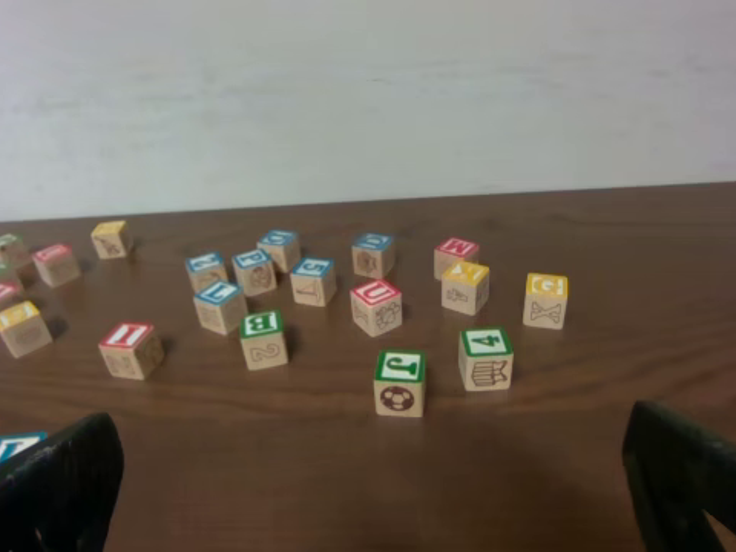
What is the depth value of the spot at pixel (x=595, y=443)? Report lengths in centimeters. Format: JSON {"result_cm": 29.5}
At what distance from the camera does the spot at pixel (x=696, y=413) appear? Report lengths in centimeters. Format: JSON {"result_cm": 31.0}
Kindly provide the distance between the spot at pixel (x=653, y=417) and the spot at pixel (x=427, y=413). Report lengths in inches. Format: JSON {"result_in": 9.8}
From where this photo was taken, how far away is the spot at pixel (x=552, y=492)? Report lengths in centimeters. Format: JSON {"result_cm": 27.0}
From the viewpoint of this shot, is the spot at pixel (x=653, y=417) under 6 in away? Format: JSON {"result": true}
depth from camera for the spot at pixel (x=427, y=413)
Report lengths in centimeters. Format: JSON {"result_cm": 32.5}
